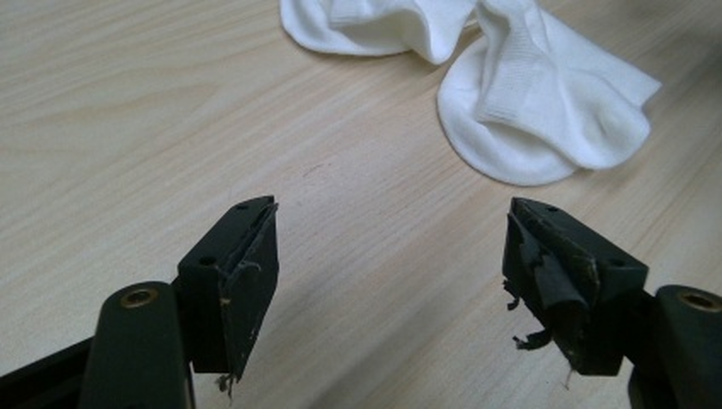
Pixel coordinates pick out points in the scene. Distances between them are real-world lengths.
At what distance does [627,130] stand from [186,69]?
19.4cm

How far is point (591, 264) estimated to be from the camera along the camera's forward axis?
68 millimetres

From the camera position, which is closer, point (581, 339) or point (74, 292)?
point (581, 339)

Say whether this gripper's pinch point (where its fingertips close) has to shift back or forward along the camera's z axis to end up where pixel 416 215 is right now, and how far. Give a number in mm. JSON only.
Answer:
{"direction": "forward", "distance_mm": 26}

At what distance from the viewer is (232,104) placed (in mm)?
155

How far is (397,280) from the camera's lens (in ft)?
0.415

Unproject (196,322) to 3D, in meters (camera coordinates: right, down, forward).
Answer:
(-0.028, 0.020, 0.063)

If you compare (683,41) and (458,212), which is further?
(683,41)

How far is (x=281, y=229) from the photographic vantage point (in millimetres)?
131

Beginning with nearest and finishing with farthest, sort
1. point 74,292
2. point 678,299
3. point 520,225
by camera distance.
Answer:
point 678,299
point 520,225
point 74,292

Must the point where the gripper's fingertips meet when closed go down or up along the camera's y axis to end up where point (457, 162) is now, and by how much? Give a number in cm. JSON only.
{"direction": "up", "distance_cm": 2.5}

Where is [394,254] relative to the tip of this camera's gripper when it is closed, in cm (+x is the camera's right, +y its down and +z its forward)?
(0.2, 1.0, 1.7)

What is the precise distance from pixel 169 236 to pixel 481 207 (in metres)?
0.114

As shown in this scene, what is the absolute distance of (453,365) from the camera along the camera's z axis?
0.115 m

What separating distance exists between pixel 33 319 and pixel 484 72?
19.1 centimetres

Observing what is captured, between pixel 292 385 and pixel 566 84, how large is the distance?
164 millimetres

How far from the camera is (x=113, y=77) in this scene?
0.155m

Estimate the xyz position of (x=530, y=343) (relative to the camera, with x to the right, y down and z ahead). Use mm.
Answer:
(53, 43, 115)

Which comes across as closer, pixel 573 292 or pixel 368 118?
pixel 573 292

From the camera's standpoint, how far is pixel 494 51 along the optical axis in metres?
0.170

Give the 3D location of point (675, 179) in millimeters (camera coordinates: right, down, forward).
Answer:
(140, -11, 163)

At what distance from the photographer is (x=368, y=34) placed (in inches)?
6.64

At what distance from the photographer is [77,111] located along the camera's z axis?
14.4 cm

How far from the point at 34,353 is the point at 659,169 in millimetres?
242

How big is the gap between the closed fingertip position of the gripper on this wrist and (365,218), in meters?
0.024

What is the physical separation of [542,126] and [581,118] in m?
0.024

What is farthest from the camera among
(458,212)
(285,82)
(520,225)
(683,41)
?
(683,41)
